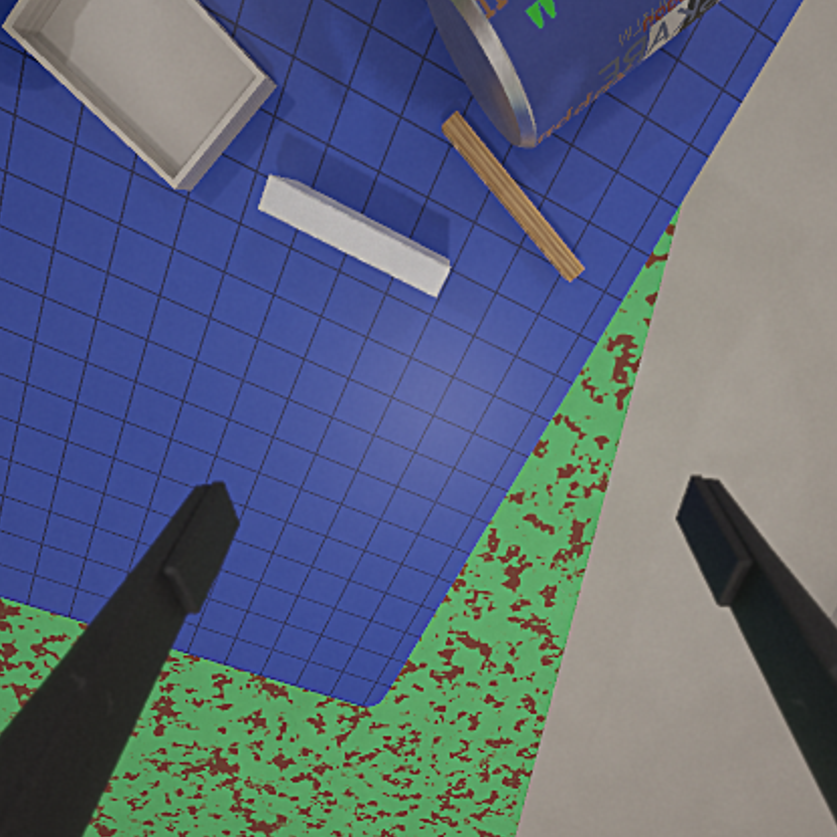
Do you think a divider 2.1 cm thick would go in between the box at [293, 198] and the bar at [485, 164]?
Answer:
yes
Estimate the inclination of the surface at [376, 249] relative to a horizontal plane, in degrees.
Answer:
approx. 0 degrees
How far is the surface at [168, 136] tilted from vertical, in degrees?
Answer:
approx. 90 degrees
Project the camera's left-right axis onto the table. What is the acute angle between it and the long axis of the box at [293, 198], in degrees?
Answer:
approx. 25 degrees
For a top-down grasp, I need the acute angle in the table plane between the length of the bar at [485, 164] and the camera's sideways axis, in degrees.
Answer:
approx. 45 degrees
